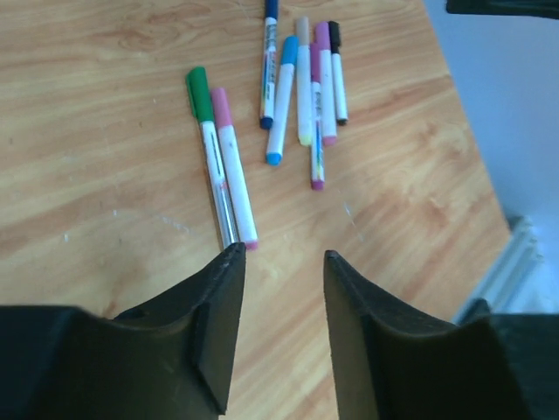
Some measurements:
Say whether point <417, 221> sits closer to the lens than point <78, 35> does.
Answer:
no
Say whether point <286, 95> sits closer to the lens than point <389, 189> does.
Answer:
yes
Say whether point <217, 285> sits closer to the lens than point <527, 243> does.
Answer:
yes
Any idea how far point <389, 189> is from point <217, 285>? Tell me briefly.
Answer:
Straight line: 11.8 inches.
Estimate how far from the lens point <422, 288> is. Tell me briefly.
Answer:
I'd say 14.6 inches.
